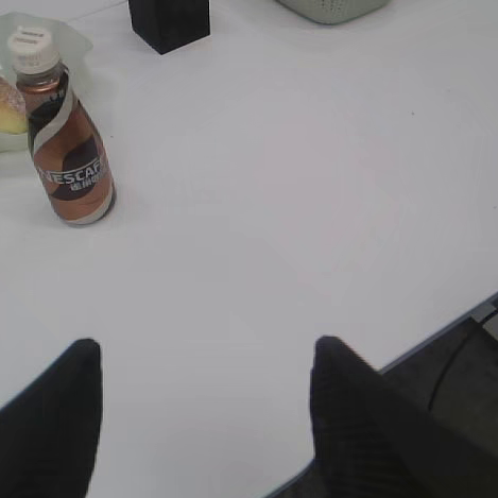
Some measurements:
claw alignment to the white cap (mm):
left: 108 and up: 60
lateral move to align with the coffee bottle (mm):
left: 103
